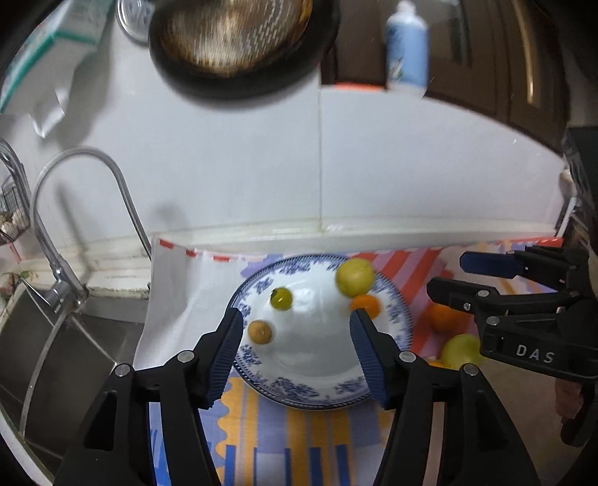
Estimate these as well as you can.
If the wrist rolled 180 degrees so the camera is upside down, would the small tan fruit at (261, 331) show up to the left or right of the yellow-green fruit at (354, 277)? right
Does nudging the yellow-green fruit at (354, 277) toward the left edge of the picture mean closing in on the small tan fruit at (261, 331) sideways? yes
